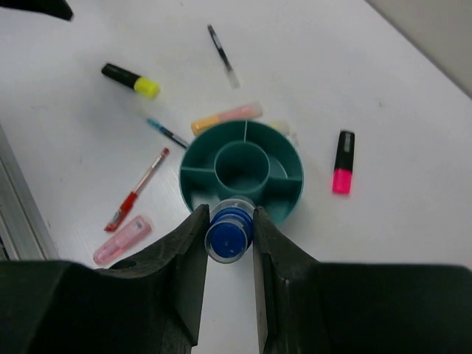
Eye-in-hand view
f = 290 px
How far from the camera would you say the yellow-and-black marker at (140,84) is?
47.9cm

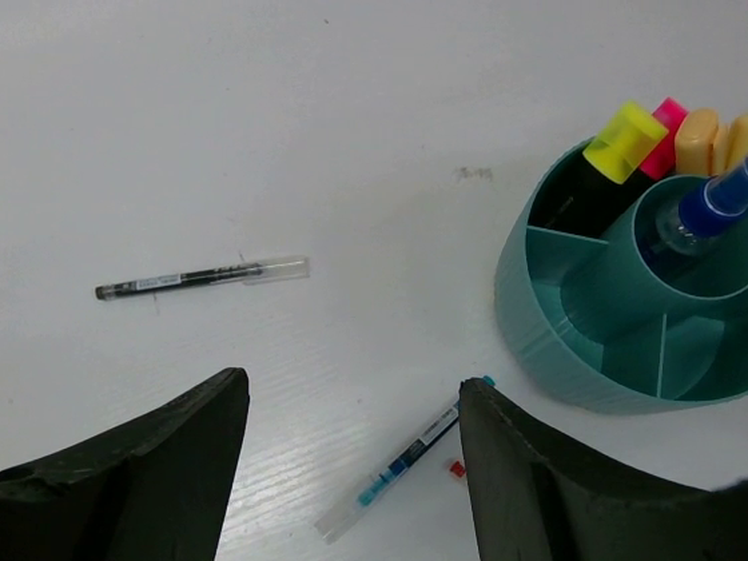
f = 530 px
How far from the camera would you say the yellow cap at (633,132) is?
25.8cm

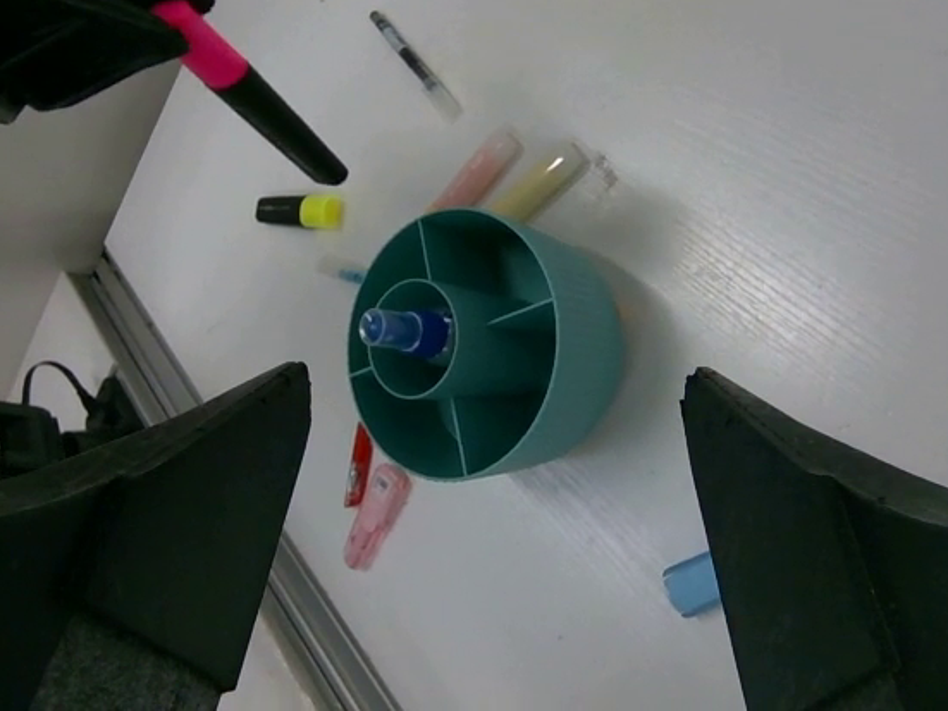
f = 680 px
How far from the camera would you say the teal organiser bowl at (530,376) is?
38.9cm

